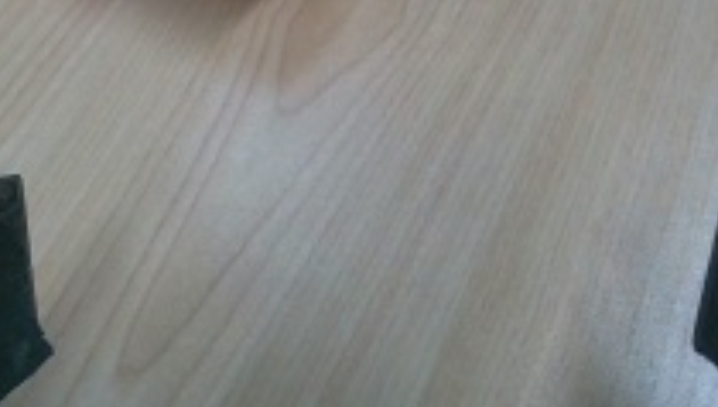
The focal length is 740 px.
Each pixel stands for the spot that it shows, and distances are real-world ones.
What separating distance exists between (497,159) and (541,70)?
0.075 feet

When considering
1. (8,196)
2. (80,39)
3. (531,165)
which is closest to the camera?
(8,196)

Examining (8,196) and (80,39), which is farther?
(80,39)

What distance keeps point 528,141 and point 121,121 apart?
8.3cm

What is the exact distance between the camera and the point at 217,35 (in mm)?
163

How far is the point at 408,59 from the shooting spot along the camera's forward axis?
15.5 cm

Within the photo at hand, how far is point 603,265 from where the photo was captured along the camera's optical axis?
129 mm

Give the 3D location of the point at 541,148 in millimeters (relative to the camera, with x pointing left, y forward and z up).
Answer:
(-34, 141, 10)

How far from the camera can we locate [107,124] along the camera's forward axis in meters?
0.153

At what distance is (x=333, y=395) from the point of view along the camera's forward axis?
121mm

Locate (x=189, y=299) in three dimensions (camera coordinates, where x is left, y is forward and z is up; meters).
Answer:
(0.031, 0.132, -0.017)

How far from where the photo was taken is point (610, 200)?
0.442 feet

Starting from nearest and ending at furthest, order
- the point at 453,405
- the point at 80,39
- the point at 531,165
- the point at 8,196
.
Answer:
the point at 8,196 → the point at 453,405 → the point at 531,165 → the point at 80,39

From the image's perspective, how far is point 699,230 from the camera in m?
0.131

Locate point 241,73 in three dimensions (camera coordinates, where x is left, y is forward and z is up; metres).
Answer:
(0.026, 0.157, 0.028)

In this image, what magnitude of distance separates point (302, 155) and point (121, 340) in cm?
4.8

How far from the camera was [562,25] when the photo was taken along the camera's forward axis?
155 millimetres

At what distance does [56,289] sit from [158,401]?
0.031m

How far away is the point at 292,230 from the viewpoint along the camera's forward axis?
13.7 centimetres

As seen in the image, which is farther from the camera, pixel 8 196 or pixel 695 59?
pixel 695 59

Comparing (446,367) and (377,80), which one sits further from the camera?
(377,80)

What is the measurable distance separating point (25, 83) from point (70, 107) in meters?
0.015
